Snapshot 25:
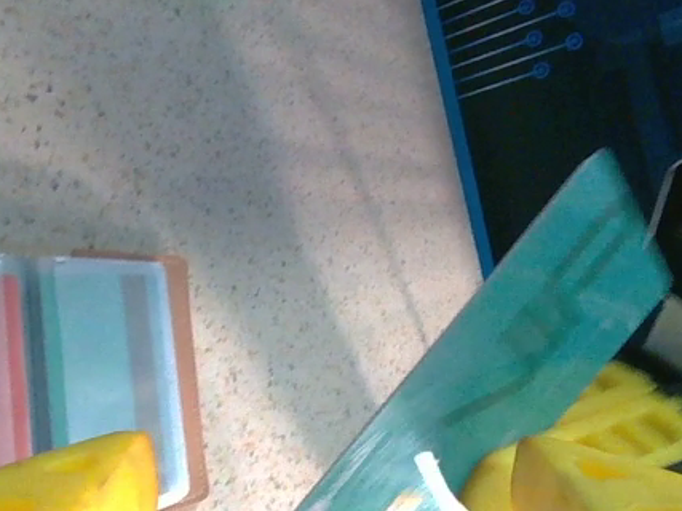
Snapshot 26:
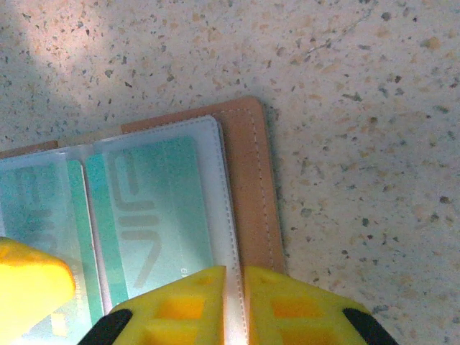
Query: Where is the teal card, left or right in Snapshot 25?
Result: right
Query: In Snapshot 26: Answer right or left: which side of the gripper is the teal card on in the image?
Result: left
